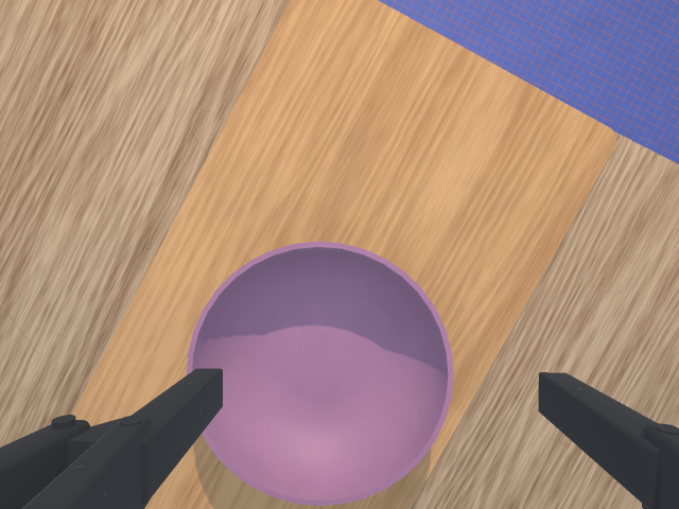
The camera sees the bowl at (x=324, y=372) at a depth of 27.2 centimetres.
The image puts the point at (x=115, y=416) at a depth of 27.8 centimetres.
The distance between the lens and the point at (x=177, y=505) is 28.0 centimetres.
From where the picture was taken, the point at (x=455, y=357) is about 27.5 centimetres away.
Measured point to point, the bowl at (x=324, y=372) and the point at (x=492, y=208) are 15.0 centimetres apart.
